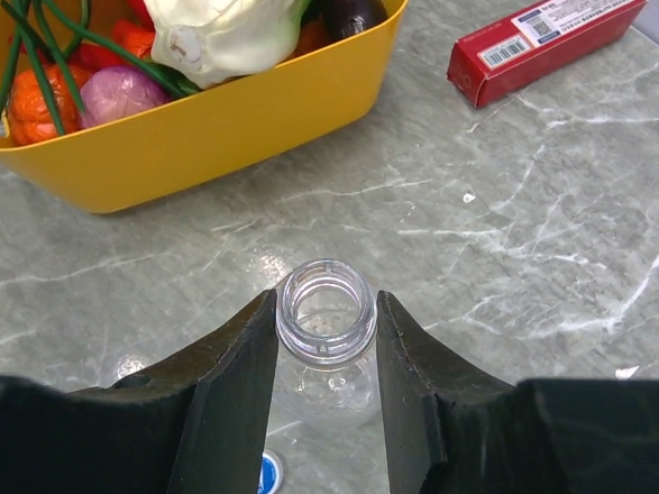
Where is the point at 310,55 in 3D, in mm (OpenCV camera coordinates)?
(-12, -117, 270)

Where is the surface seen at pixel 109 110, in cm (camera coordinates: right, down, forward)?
(-13.9, -8.6, 28.2)

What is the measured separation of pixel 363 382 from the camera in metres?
0.314

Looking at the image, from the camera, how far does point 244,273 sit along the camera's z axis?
0.345 m

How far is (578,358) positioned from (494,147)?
18.7cm

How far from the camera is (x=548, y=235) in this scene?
1.170 feet

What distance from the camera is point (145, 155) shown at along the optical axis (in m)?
0.292

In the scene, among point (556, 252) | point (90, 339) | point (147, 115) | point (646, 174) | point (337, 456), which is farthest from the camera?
point (646, 174)

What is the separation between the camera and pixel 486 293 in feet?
1.112

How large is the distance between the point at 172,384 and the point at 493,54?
390mm

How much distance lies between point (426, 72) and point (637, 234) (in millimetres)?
233

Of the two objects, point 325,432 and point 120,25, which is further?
point 120,25

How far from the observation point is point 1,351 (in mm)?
325

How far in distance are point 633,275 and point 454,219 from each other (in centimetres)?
14.9

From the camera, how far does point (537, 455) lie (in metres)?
0.031

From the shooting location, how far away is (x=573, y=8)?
0.389 m

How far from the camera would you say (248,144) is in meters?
0.332

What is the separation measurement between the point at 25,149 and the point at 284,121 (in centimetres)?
16.1

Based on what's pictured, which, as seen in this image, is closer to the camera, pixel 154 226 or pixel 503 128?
pixel 154 226

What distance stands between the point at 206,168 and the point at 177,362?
27.1 cm

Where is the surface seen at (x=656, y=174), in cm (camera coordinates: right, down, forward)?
(28.8, -6.4, 37.7)

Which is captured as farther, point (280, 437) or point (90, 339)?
point (90, 339)

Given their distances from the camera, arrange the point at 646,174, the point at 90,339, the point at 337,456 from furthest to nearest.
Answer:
the point at 646,174
the point at 90,339
the point at 337,456
